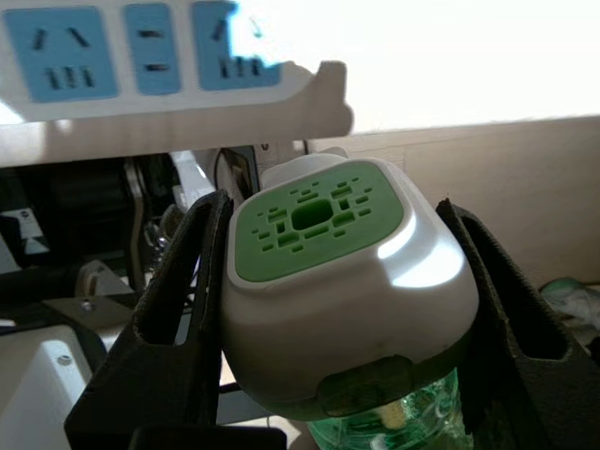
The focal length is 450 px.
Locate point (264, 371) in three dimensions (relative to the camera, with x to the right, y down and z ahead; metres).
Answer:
(-0.006, 0.027, 0.083)

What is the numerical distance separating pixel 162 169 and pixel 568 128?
98.1 cm

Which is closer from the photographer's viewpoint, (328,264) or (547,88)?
(328,264)

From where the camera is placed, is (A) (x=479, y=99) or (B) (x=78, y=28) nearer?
(B) (x=78, y=28)

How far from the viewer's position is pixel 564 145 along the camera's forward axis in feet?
3.79

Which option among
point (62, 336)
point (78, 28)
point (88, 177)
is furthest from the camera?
point (88, 177)

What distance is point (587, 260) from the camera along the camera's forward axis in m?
1.41

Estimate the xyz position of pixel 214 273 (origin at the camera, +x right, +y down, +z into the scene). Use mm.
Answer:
(-18, 10, 95)

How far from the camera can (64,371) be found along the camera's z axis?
40.0cm

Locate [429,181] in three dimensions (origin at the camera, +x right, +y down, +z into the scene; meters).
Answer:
(0.333, -0.110, 1.164)

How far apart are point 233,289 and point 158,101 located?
0.14 meters

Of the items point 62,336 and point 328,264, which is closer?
point 328,264

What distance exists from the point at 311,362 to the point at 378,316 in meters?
0.01

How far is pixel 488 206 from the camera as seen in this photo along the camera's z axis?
48.59 inches

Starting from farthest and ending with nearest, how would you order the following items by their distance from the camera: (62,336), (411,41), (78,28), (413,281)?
(62,336), (411,41), (78,28), (413,281)

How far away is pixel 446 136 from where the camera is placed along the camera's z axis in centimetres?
109.6

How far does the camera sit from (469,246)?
95 mm

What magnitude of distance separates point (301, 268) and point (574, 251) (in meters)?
1.55

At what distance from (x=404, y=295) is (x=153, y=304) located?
0.153 feet

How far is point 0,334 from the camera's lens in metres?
0.40

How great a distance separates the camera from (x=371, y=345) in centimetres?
7.9

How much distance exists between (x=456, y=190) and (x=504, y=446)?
118.4 cm

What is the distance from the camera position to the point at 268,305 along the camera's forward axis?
8.2cm
